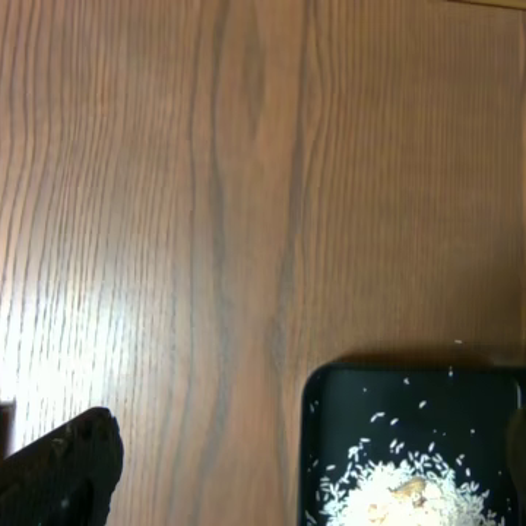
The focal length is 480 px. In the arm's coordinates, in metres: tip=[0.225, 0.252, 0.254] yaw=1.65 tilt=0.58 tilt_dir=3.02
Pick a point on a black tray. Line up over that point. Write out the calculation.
Black tray: pixel (474, 396)
Spot straight below the gripper: (259, 348)
Offset right in the picture ≈ 0.167 m
Offset up in the picture ≈ -0.036 m
Picture right, in the arm's axes = (cos(yaw), sin(yaw)) = (cos(1.65), sin(1.65)) = (-0.079, 0.997)
Picture up, in the arm's axes = (-sin(yaw), cos(yaw)) = (-0.997, -0.079)
Move = offset right * picture right + offset up * picture up = 0.167 * (-0.079, 0.997) + (-0.036) * (-0.997, -0.079) = (0.023, 0.169) m
New position = tip + move = (0.225, 0.252) + (0.023, 0.169) = (0.248, 0.421) m
Length of the move = sqrt(0.023^2 + 0.169^2) = 0.171 m
Lined up already (within 0.02 m)? 0.171 >= 0.02, so no
